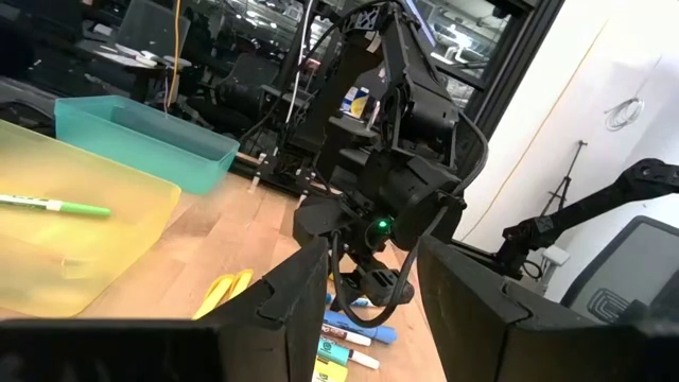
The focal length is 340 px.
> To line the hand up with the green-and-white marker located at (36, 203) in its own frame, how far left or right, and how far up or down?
To center the green-and-white marker located at (36, 203) on the tool axis, the gripper moves 0.343 m left and 0.080 m down.
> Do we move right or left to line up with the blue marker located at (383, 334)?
Right, no doubt.
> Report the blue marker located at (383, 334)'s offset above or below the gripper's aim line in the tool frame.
In the gripper frame, the vertical correction needed to align with the blue marker located at (383, 334) is 0.238 m down.
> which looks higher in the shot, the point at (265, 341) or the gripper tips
The gripper tips are higher in the shot.
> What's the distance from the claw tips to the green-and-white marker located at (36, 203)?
Roughly 0.429 m.
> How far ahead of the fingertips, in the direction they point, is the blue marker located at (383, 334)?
The blue marker located at (383, 334) is 0.227 m ahead.
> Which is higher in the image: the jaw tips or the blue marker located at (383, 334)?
The jaw tips are higher in the image.
